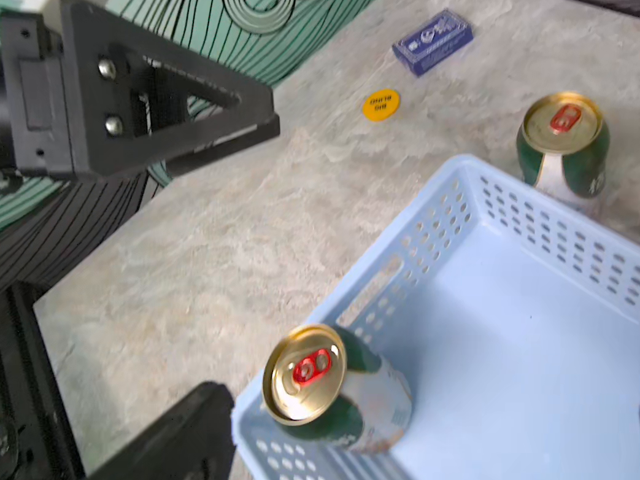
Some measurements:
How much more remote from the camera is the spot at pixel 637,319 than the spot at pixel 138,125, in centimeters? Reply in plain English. That's about 4.8 centimetres.
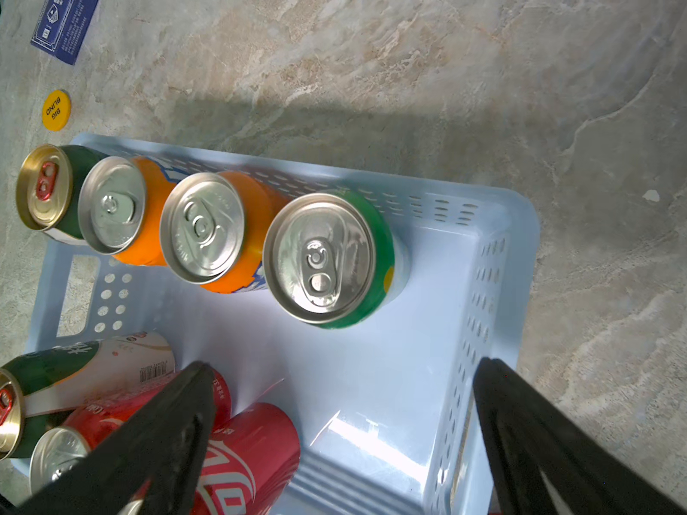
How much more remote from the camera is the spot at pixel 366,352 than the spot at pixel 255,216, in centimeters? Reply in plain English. That's about 7.9 centimetres.
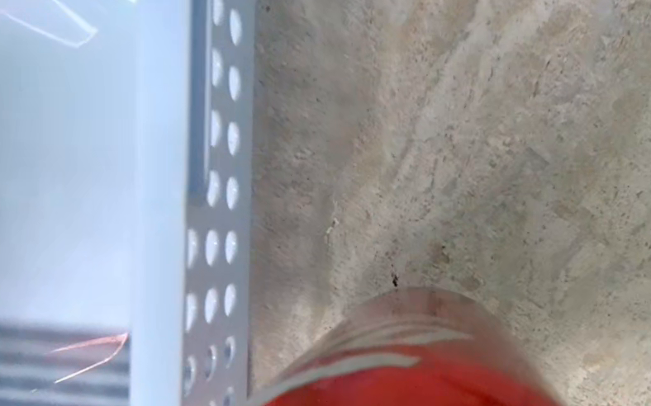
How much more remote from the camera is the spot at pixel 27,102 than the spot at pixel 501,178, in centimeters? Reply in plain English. That's about 3.5 centimetres.
